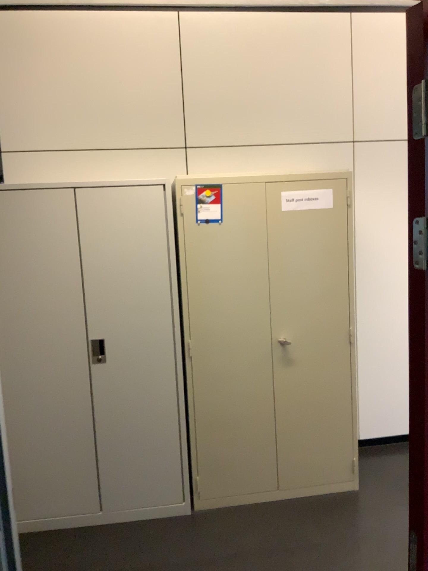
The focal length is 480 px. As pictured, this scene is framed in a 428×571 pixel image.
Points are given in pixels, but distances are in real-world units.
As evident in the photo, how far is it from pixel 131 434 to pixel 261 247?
126cm

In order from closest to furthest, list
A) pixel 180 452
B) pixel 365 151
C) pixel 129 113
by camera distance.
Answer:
pixel 180 452 → pixel 129 113 → pixel 365 151

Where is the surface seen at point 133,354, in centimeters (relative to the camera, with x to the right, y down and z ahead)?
(-43, 41, 260)

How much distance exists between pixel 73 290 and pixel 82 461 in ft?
3.13

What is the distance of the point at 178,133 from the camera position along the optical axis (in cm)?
304

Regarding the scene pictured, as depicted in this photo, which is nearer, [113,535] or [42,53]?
[113,535]

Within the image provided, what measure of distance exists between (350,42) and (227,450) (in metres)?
2.70

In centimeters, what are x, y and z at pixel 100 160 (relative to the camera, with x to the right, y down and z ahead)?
(-70, -74, 298)

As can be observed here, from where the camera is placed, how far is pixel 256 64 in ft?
10.1

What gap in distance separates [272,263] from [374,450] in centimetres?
170

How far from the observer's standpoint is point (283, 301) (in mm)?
2713

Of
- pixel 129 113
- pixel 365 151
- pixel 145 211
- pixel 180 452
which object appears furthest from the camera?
pixel 365 151

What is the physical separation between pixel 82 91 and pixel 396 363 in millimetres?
2800

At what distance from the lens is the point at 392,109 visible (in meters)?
3.19

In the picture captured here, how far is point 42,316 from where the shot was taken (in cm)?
253

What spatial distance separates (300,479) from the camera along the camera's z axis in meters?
2.84

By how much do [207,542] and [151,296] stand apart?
4.29 feet

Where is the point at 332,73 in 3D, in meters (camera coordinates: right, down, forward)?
(0.78, -1.35, 3.14)

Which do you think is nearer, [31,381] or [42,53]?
[31,381]

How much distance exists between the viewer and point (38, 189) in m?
2.47

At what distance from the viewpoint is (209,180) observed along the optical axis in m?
2.61

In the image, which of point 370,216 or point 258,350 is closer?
point 258,350

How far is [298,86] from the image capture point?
3113 millimetres
